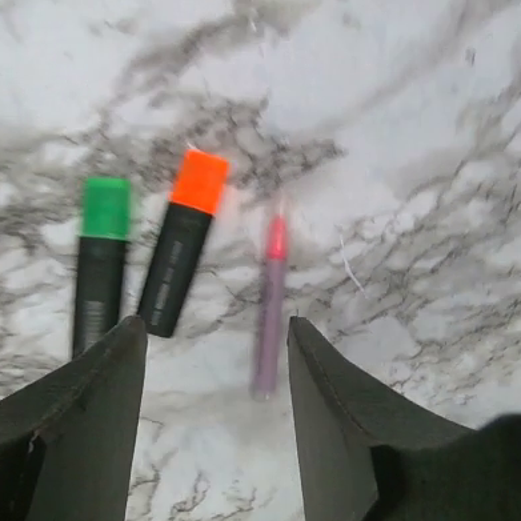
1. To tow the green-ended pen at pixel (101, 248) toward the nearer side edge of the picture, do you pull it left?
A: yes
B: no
A: yes
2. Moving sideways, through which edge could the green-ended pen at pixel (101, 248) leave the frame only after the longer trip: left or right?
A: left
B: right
B: right
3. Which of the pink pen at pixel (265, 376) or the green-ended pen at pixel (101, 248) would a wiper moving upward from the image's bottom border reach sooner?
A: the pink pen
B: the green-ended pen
A: the pink pen
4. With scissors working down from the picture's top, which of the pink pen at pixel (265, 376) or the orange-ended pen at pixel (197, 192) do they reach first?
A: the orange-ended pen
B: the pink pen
A: the orange-ended pen
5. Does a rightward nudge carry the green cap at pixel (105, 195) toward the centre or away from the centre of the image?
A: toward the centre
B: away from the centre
A: toward the centre
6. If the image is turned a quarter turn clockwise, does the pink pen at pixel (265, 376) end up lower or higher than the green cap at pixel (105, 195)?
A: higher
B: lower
B: lower
